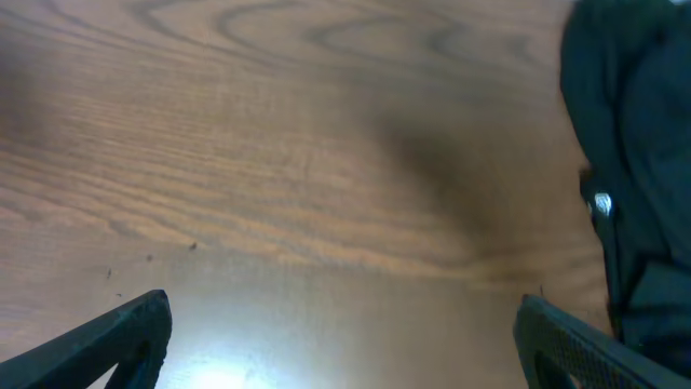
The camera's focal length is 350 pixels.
How far does the dark clothes near column 637, row 142 sit from the spot at pixel column 140, row 308? (in m) Format: JSON
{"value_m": 0.405}

How far back is the spot at pixel column 379, row 35 relative to the spot at pixel column 140, row 308, as seen by the camera? (in m) Format: JSON
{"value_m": 0.308}

For this image, determine the depth of the dark clothes near column 637, row 142. (in m) Format: JSON
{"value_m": 0.319}

Is the spot at pixel column 84, row 232 less than 0.2 m out from the lens? Format: JSON
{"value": false}

The spot at pixel column 512, row 321 or the spot at pixel column 163, row 323: which one is farther away from the camera? Format: JSON
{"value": "spot at pixel column 512, row 321"}

